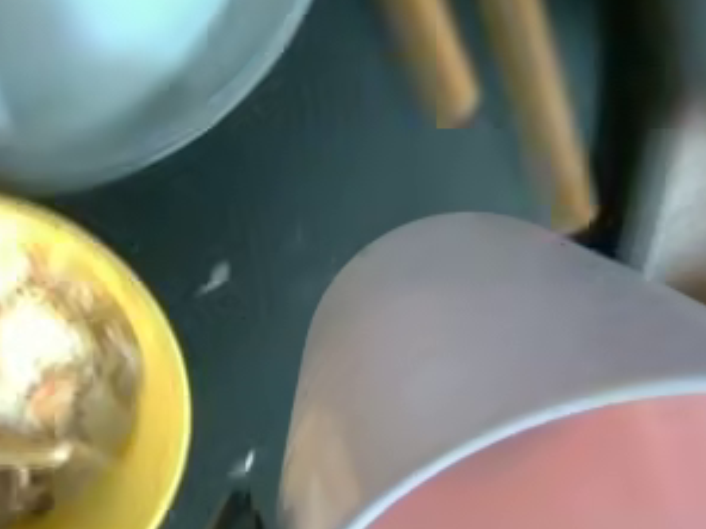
The z-distance from the camera to the spot at 156,461 is 21.8 centimetres.
The z-distance from the camera to the spot at 518,475 is 13.6 centimetres.
The z-distance from the camera to the spot at 268,365 is 26.9 centimetres.
The z-distance from the camera to the spot at 273,170 is 25.9 centimetres.
The z-distance from the camera to the spot at 659,332 is 8.5 centimetres.
